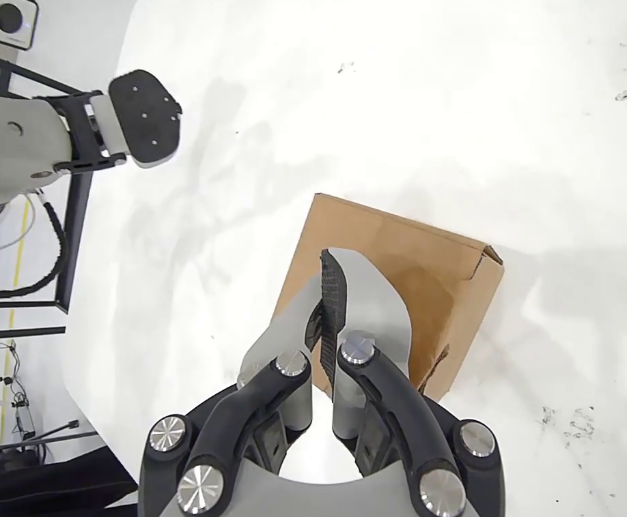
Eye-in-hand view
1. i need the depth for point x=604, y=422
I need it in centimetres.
approximately 14.0 cm
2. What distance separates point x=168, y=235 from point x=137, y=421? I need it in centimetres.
approximately 20.7 cm
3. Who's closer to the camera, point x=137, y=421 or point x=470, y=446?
point x=470, y=446
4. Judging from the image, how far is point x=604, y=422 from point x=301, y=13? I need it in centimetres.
approximately 34.4 cm
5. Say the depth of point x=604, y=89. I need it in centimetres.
approximately 14.9 cm
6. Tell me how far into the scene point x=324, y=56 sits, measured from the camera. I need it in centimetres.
approximately 25.2 cm
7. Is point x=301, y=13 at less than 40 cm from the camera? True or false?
true
